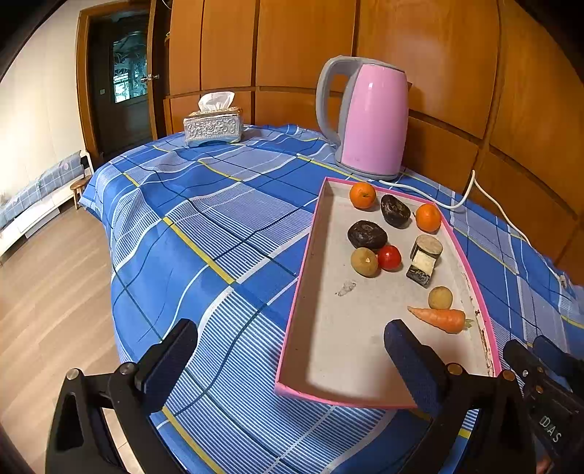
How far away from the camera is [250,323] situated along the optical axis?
177mm

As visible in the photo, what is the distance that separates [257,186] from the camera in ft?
1.18

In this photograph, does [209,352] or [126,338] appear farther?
[126,338]

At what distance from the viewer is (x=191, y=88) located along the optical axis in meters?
0.83

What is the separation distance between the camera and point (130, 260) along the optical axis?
25.6 centimetres

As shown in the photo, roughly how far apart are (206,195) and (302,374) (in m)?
0.29

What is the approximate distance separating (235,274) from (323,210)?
150 millimetres

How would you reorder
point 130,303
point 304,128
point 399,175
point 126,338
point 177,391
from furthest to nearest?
point 304,128
point 399,175
point 130,303
point 126,338
point 177,391

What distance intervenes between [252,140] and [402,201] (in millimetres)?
454

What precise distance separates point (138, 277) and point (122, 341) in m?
0.09

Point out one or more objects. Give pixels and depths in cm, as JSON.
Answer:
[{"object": "blue checked tablecloth", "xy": [204, 226], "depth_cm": 26.8}]

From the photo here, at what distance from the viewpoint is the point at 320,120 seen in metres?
0.37

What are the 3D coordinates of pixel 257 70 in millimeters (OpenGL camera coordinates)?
(-114, 655, -595)

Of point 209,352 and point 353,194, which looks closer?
point 209,352

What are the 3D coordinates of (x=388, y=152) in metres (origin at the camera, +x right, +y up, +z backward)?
(0.189, 0.193, -0.367)

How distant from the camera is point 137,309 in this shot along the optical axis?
0.735 ft

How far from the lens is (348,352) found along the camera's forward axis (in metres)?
0.16

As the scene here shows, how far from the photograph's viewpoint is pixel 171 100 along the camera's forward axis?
3.209 feet
